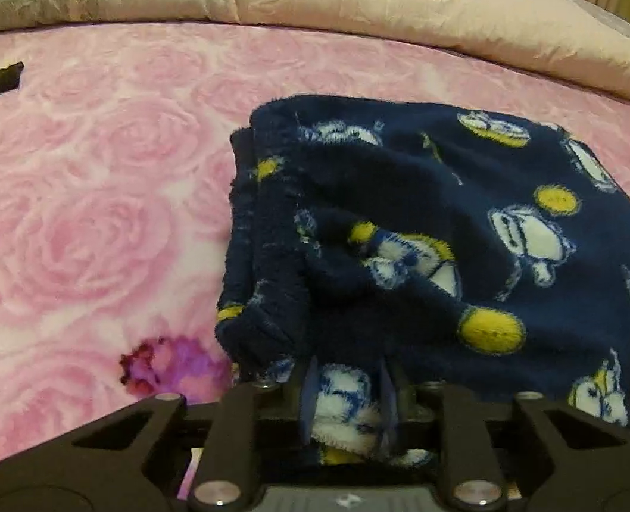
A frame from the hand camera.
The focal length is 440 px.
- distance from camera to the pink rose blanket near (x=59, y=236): 0.266m
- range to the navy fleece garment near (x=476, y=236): 0.203m
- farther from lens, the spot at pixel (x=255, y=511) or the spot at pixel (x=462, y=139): the spot at pixel (x=462, y=139)
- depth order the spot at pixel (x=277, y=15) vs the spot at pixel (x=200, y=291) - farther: the spot at pixel (x=277, y=15)
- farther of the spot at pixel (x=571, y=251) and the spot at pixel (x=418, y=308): the spot at pixel (x=571, y=251)
